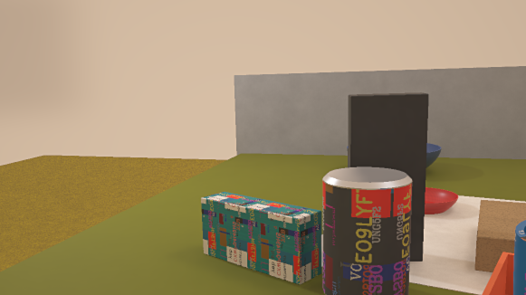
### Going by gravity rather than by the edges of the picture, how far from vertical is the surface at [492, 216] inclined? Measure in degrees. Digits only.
90

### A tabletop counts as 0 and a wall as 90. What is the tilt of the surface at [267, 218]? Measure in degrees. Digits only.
90

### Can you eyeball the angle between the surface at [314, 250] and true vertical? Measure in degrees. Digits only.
0

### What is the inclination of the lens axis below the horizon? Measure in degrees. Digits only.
9

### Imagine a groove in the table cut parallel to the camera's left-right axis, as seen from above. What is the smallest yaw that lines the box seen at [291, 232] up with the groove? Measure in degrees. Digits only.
41

